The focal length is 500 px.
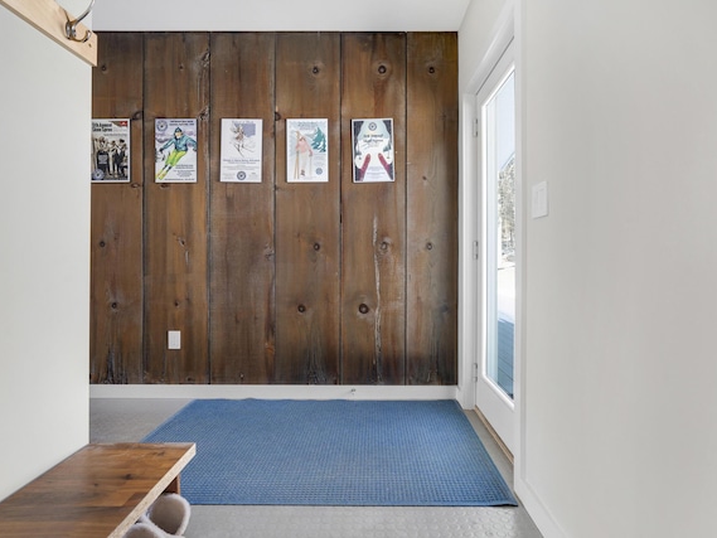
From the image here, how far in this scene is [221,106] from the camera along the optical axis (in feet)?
10.1

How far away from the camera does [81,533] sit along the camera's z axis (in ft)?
3.55

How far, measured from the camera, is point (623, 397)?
108 cm

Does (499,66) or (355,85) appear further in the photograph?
(355,85)

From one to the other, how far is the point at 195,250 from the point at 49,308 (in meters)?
1.73

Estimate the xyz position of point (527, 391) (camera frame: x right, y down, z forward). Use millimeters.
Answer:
(573, 415, 1689)

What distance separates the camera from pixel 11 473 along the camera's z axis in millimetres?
1233

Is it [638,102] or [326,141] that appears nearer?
[638,102]

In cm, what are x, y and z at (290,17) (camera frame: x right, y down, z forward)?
(-40, -147, 289)

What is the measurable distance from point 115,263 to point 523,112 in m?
2.54

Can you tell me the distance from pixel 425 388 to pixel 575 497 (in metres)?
1.77

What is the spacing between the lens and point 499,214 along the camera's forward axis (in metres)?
2.54

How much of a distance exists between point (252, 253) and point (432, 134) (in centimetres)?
133

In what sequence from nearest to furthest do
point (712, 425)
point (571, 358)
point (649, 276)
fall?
point (712, 425) → point (649, 276) → point (571, 358)

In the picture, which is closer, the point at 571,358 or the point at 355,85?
the point at 571,358

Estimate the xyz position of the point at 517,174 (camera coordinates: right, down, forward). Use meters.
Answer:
(0.57, -0.34, 1.77)

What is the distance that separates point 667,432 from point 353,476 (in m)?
1.28

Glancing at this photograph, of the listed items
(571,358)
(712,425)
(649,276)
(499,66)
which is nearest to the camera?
(712,425)

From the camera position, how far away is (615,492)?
110cm

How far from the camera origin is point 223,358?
3087 millimetres

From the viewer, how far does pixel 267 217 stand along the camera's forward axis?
3.06 meters

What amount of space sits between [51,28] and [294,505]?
1593 millimetres

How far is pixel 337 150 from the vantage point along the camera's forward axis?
3052mm
